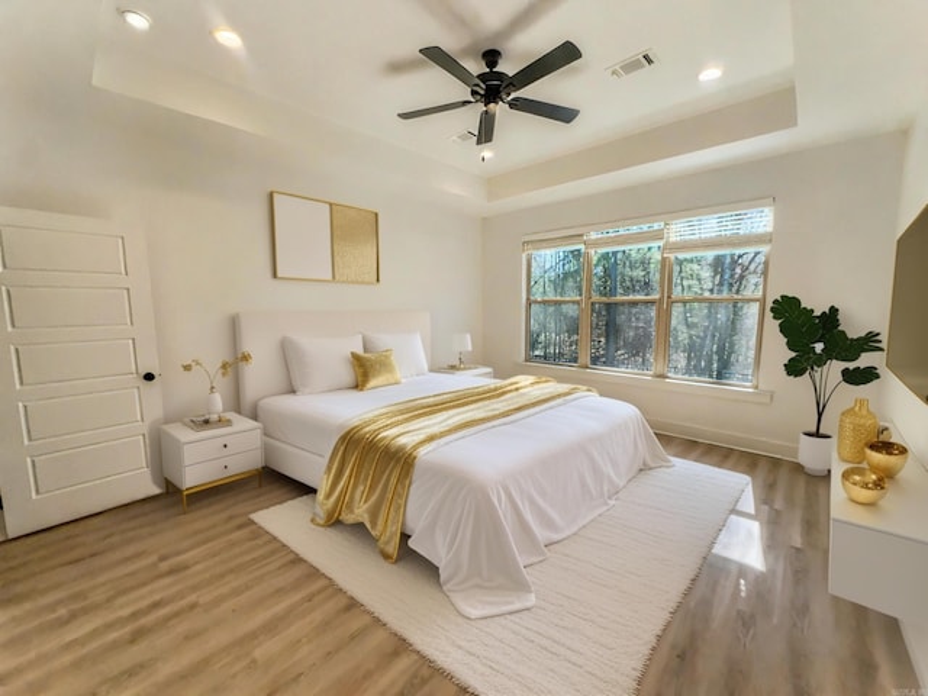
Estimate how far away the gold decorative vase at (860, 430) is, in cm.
194.5
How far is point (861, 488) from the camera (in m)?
1.472
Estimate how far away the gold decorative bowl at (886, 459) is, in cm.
163.4
